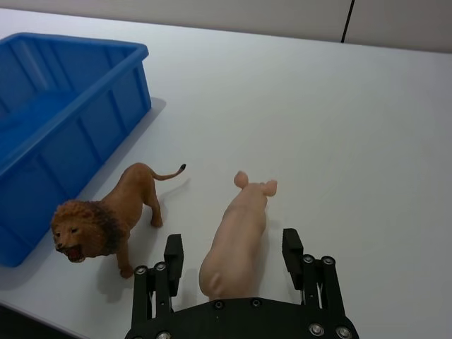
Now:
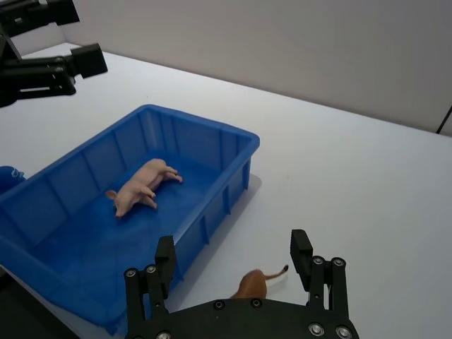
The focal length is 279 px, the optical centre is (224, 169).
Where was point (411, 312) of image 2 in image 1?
[310, 185]
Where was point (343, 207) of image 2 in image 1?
[249, 112]
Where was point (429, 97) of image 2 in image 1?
[326, 3]
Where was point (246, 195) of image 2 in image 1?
[149, 117]
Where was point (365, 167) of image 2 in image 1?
[272, 77]
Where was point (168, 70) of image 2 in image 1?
[66, 19]
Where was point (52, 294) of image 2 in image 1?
out of view
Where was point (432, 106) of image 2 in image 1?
[331, 14]
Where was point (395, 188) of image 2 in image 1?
[300, 90]
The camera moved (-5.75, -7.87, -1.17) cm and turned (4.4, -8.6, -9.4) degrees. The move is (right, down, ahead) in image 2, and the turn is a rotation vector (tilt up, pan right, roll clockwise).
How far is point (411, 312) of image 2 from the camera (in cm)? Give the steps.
Same point in image 1: (310, 185)
Lens distortion: small
With the camera's turn undone = (310, 185) rotated by (-4.4, 8.6, 9.4) degrees = (353, 227)
Disparity in y = 227 - 312 = -85 px
Pixels from centre = 227 - 169 = 58 px
Depth = (focal length * move down - pixels from centre * move ahead) / disparity = (279 * (-7.87) - 58 * (-1.17)) / (-85) = (-2195.73 - (-67.86)) / (-85) = -2127.87 / (-85) = 25.0 cm
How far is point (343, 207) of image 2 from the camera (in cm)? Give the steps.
Same point in image 1: (249, 112)
Lens distortion: small
With the camera's turn undone = (249, 112) rotated by (-4.4, 8.6, 9.4) degrees = (299, 141)
Disparity in y = 141 - 207 = -66 px
Pixels from centre = 141 - 169 = -28 px
Depth = (focal length * move down - pixels from centre * move ahead) / disparity = (279 * (-7.87) - (-28) * (-1.17)) / (-66) = (-2195.73 - 32.76) / (-66) = -2228.49 / (-66) = 33.8 cm
